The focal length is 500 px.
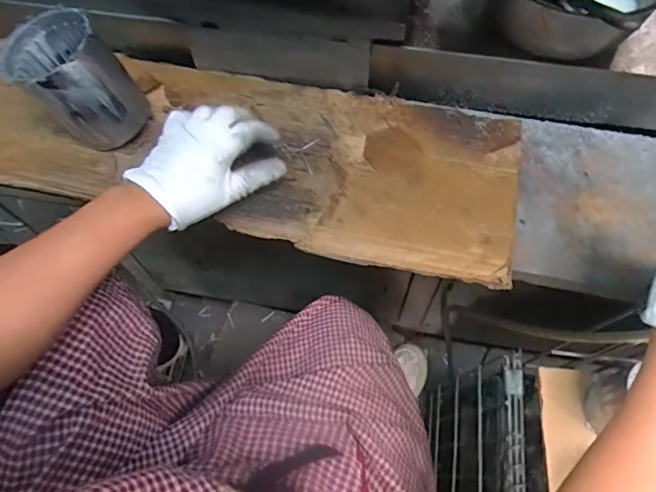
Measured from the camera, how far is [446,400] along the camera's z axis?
3.281ft

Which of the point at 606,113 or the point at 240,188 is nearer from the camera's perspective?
the point at 240,188

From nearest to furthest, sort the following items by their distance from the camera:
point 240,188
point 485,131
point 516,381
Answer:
point 240,188 < point 485,131 < point 516,381

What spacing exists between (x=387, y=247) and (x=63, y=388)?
0.309m

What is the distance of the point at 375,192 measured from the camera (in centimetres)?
51.5

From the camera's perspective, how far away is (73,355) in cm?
43.8

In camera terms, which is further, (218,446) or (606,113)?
(606,113)

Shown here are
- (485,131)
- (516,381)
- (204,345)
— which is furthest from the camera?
(204,345)

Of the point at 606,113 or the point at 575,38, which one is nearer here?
the point at 575,38

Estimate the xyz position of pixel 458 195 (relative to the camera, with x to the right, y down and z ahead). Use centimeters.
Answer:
(13.4, -5.2, 51.0)

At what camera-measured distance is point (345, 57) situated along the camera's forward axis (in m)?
0.555

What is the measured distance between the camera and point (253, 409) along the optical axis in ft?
1.728

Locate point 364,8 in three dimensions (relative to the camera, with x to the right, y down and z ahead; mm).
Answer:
(39, -258, 538)

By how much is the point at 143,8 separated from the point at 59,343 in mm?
382

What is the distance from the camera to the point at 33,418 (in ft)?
1.333

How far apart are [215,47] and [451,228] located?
34.7 centimetres

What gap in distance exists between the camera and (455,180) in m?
0.521

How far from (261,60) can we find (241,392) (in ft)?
1.247

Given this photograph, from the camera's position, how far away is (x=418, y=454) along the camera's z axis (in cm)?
57.0

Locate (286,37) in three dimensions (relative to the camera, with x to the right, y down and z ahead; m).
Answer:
(-0.046, -0.234, 0.558)

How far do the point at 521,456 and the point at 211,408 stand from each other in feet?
1.440

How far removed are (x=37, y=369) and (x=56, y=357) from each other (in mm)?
16

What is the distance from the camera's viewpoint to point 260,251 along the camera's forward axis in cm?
100.1
